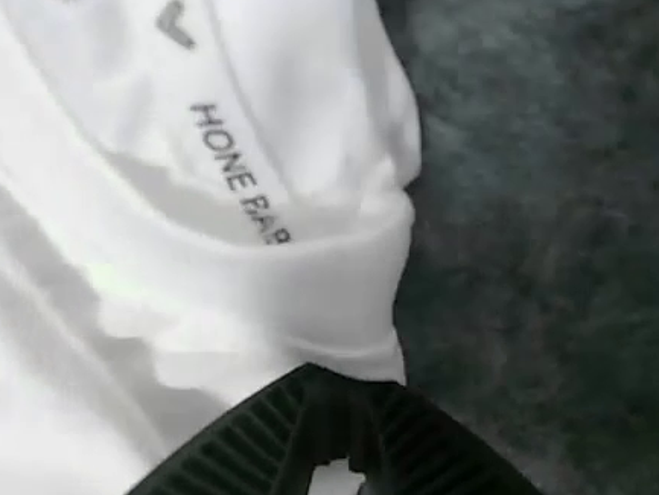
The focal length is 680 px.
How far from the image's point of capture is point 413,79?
0.387 feet

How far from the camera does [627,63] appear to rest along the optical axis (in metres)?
0.113

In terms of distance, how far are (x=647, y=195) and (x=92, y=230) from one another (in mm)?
96

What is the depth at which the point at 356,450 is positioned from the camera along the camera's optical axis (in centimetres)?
11.8

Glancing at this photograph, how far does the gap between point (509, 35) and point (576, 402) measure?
66 millimetres

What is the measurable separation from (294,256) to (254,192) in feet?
0.039

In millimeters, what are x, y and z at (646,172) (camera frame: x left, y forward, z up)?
(-55, 115, 13)

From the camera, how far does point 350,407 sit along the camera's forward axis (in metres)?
0.117

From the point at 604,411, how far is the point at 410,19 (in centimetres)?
7.8

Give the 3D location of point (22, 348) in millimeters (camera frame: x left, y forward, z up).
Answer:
(52, 124, -17)

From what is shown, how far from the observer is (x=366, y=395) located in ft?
0.385

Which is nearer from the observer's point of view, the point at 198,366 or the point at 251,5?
the point at 251,5

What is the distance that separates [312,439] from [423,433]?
0.75 inches

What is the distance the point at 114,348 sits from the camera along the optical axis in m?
0.125

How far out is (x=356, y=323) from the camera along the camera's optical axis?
11.5 centimetres

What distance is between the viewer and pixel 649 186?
0.378 ft

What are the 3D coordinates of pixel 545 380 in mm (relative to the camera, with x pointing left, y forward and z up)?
(-39, 122, -24)

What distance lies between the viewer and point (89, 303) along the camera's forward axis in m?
0.125

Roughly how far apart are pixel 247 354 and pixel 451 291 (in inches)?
1.48
